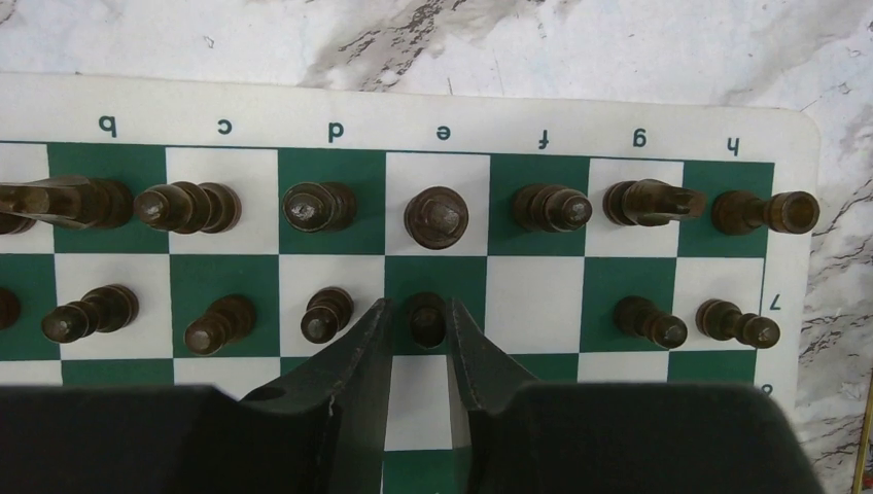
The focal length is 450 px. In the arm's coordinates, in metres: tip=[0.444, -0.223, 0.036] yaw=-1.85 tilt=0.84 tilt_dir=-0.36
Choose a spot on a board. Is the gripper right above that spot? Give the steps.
Board: at (143, 133)
Spot straight below the gripper: (418, 306)
Offset right in the picture ≈ -0.092 m
Offset up in the picture ≈ 0.059 m
Picture right, in the arm's axes = (cos(yaw), sin(yaw)) = (cos(-1.85), sin(-1.85)) = (-0.276, -0.961)
Picture up, in the arm's axes = (-sin(yaw), cos(yaw)) = (0.961, -0.276)
Move = offset right × picture right + offset up × picture up = -0.092 × (-0.276, -0.961) + 0.059 × (0.961, -0.276) = (0.082, 0.072) m
Goal = tip + move = (0.444, -0.223) + (0.082, 0.072) = (0.526, -0.151) m
Distance to move = √(0.082² + 0.072²) = 0.109 m
Lined up (within 0.02 m)? 0.109 ≥ 0.02, so no
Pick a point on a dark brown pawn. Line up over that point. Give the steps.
Dark brown pawn: at (222, 326)
Spot straight below the gripper: (418, 306)
Offset right in the picture ≈ -0.060 m
Offset up in the picture ≈ -0.004 m
Picture right, in the arm's axes = (cos(yaw), sin(yaw)) = (cos(-1.85), sin(-1.85)) = (-0.276, -0.961)
Picture up, in the arm's axes = (-sin(yaw), cos(yaw)) = (0.961, -0.276)
Move = offset right × picture right + offset up × picture up = -0.060 × (-0.276, -0.961) + (-0.004) × (0.961, -0.276) = (0.013, 0.059) m
Goal = tip + move = (0.444, -0.223) + (0.013, 0.059) = (0.457, -0.164) m
Distance to move = √(0.013² + 0.059²) = 0.060 m
Lined up before the move (within 0.02 m)? 0.060 ≥ 0.02, so no
